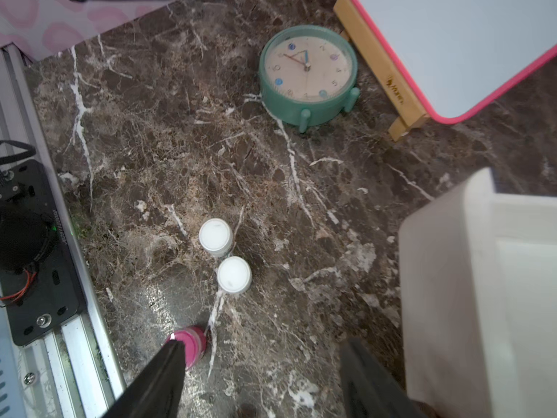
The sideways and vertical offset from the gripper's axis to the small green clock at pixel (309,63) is 6.1 centimeters to the right and 10.9 centimeters up.
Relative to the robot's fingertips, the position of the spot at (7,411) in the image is lower.
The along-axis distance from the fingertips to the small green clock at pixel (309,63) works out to 29.5 centimeters.
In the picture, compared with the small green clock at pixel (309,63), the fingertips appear lower.
